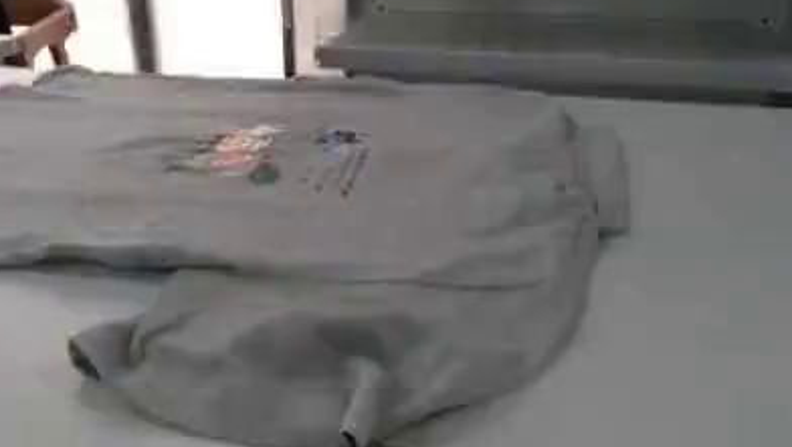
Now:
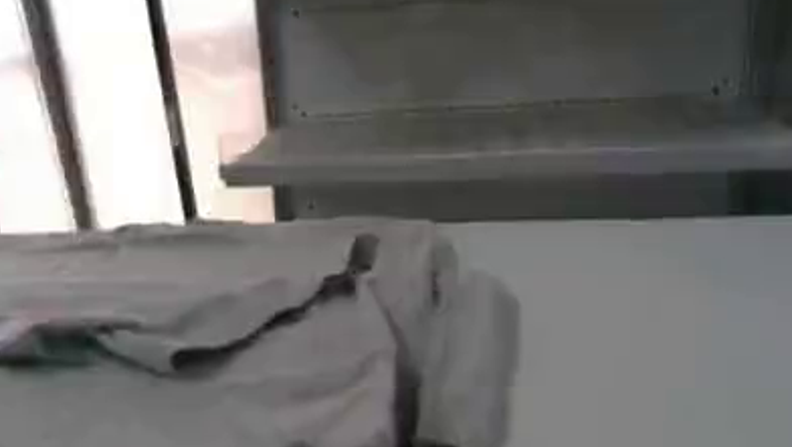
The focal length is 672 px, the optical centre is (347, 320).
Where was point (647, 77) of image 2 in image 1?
[704, 2]
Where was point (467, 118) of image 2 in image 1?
[535, 25]
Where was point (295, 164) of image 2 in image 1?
[382, 51]
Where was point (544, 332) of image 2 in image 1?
[645, 160]
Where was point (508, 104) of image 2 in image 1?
[572, 15]
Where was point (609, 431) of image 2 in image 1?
[694, 204]
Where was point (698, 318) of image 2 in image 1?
[747, 160]
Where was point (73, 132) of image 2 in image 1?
[148, 6]
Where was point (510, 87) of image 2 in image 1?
[576, 0]
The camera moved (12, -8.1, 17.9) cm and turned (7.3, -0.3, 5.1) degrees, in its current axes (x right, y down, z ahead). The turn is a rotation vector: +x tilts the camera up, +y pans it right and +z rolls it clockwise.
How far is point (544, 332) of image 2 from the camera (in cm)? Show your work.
Match in image 1: (645, 160)
Lens distortion: small
With the camera's turn undone = (645, 160) rotated by (-7.3, 0.3, -5.1) degrees = (631, 223)
Shift in y = 223 − 332 = -109 px
Pixels from centre = 223 − 320 = -97 px
Depth = (focal length × move down − pixels from centre × move ahead) ÷ shift = (672 × (-8.1) − (-97) × 17.9) ÷ (-109) = (-5443.2 − (-1736.3)) ÷ (-109) = -3706.9 ÷ (-109) = 34.0 cm
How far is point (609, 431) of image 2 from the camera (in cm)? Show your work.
Match in image 1: (694, 204)
Lens distortion: small
With the camera's turn undone = (694, 204) rotated by (-7.3, 0.3, -5.1) degrees = (685, 260)
Shift in y = 260 − 431 = -171 px
Pixels from centre = 260 − 320 = -60 px
Depth = (focal length × move down − pixels from centre × move ahead) ÷ shift = (672 × (-8.1) − (-60) × 17.9) ÷ (-171) = (-5443.2 − (-1074)) ÷ (-171) = -4369.2 ÷ (-171) = 25.6 cm
